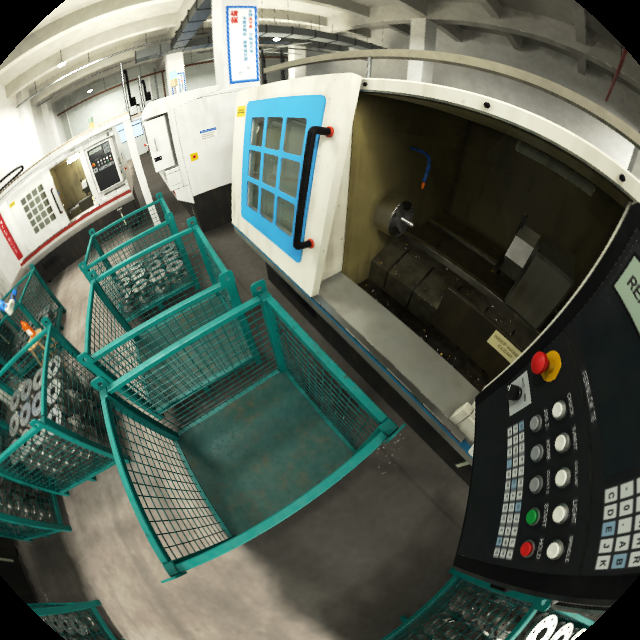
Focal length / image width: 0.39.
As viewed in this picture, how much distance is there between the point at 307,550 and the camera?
989 millimetres

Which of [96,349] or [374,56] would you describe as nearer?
[374,56]

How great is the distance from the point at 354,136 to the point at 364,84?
22.5cm

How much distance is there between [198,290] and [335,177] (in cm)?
204.5

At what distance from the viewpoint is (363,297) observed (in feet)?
3.753

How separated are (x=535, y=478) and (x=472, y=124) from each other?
5.955 feet

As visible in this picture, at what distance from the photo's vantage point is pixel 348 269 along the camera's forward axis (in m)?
1.274

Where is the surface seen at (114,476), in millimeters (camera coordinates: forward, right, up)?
(1114, -1537, -1171)

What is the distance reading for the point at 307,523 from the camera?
1105 millimetres

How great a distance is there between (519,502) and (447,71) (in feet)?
50.328

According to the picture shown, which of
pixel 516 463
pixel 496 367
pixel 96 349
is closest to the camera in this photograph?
pixel 516 463

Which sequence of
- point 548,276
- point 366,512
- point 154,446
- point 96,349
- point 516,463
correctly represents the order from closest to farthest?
1. point 516,463
2. point 548,276
3. point 366,512
4. point 154,446
5. point 96,349

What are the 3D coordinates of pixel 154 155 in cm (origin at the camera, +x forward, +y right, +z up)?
(186.7, -183.9, 182.8)

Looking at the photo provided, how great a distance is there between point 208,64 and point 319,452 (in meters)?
23.116

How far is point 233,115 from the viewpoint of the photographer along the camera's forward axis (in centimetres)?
206.8

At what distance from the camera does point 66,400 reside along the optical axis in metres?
0.867

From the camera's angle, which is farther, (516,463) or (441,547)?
(441,547)

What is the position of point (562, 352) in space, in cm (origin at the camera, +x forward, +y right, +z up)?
(26.0, 39.5, -5.3)

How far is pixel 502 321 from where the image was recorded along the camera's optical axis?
97.4 cm

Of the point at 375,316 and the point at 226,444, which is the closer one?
the point at 375,316

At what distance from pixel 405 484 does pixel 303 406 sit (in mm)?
841

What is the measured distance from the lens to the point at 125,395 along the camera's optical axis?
43.69 inches

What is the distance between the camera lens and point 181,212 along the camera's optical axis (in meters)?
3.596
